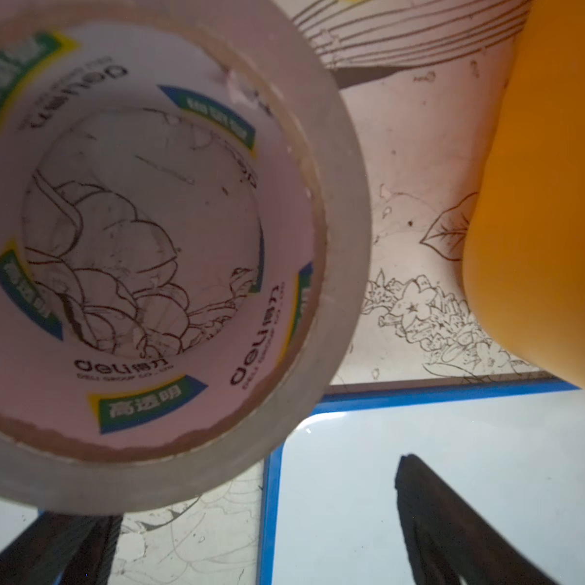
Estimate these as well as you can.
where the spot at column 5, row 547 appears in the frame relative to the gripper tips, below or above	below
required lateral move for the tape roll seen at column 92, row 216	left
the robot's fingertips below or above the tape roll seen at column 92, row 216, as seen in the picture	below
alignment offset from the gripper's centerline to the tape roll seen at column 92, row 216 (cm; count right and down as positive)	(-5.4, -6.0)
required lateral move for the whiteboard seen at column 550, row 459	right
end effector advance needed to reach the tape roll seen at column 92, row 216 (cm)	3.9
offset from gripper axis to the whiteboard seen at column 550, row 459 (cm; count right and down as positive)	(15.9, 7.4)
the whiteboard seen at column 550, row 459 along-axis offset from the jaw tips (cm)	5.8
